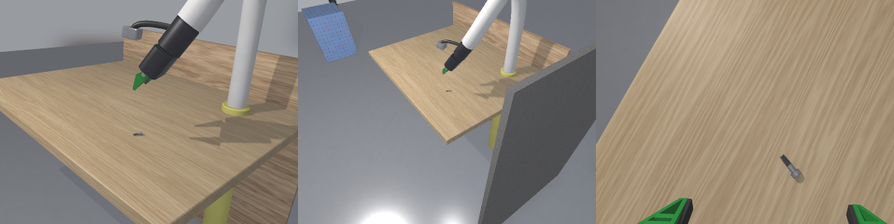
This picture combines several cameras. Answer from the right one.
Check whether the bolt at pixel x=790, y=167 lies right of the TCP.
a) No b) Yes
b

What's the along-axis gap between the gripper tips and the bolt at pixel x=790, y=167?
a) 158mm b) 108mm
b

